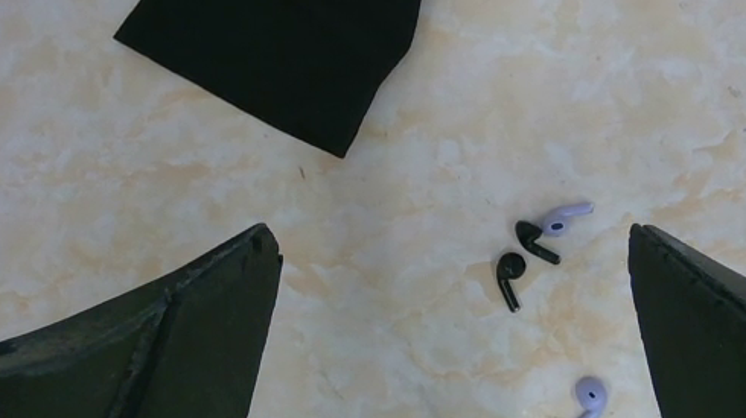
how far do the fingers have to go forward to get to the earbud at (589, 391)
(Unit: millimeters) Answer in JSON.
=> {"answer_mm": 32}
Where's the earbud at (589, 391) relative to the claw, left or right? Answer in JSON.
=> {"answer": "right"}
